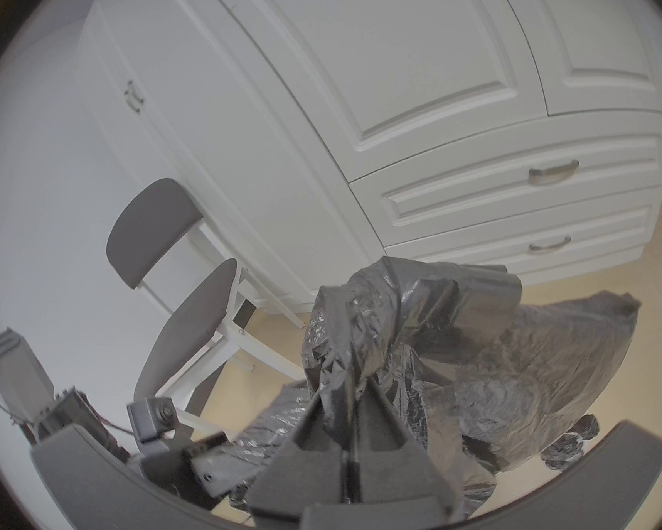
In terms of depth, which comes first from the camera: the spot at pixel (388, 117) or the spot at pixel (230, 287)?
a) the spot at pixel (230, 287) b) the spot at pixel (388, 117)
b
